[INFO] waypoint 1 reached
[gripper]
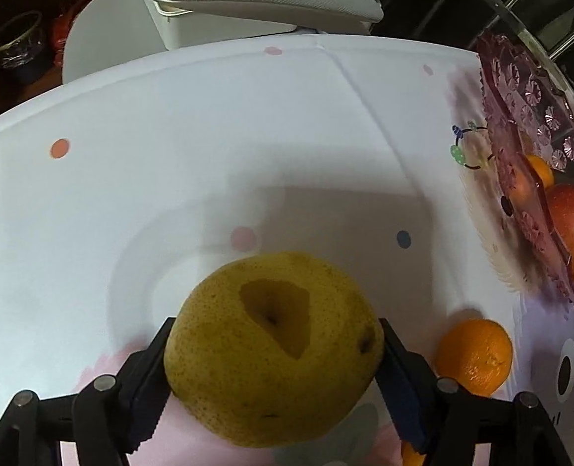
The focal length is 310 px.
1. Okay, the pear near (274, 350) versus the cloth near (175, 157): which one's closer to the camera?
The pear.
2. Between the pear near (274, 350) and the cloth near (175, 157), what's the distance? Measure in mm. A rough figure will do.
113 millimeters.
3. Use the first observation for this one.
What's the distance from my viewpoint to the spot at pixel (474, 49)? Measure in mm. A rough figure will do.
432 millimeters.
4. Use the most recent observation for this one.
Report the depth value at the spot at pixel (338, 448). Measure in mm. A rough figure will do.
124 millimeters.
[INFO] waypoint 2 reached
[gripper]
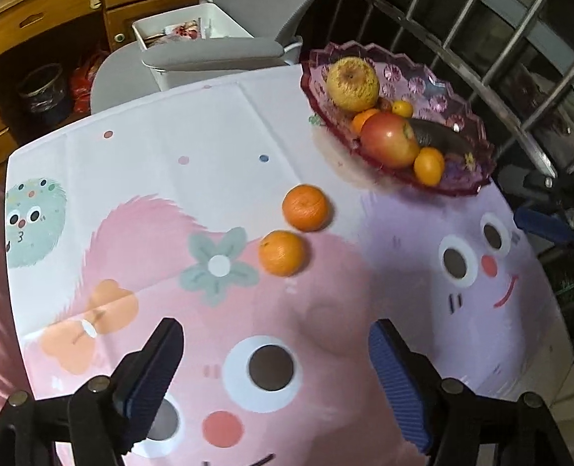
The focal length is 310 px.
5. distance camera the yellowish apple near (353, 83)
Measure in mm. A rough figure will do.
333 millimeters.
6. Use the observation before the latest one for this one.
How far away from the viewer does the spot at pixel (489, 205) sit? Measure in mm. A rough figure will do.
202 millimeters.
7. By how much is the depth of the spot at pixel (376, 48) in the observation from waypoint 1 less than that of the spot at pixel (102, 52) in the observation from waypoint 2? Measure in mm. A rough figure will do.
807 millimeters.
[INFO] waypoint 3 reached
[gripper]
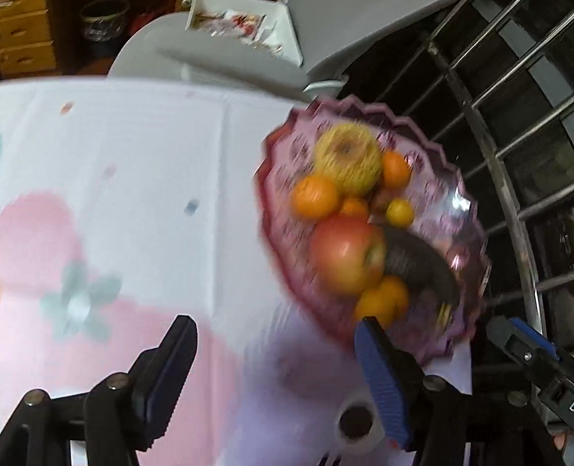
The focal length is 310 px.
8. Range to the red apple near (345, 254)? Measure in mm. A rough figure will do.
229 millimeters.
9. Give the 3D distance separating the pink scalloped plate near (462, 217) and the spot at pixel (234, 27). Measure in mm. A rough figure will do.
689 millimeters.
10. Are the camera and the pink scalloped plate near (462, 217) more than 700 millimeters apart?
No.
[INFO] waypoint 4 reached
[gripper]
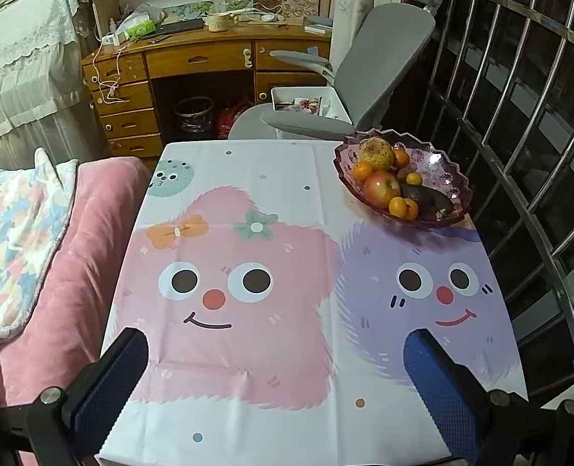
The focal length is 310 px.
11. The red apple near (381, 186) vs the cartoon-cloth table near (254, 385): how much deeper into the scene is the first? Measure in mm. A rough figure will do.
139 millimeters.
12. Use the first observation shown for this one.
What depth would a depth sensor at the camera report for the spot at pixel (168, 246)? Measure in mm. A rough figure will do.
132 millimeters.
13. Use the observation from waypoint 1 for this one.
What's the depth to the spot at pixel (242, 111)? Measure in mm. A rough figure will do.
164 millimeters.
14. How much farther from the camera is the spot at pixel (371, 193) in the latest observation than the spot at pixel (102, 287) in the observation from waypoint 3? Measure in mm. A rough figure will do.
296 millimeters.
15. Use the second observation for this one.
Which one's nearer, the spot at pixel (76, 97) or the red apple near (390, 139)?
The red apple near (390, 139).
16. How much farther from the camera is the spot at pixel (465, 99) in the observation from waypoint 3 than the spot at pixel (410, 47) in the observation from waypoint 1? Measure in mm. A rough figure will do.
252 millimeters.
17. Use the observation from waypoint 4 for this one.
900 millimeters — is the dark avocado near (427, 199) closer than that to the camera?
Yes.
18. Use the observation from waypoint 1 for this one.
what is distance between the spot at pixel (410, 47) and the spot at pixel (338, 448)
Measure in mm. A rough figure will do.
327 millimeters.
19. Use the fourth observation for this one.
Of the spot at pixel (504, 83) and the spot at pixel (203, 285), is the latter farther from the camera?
No.
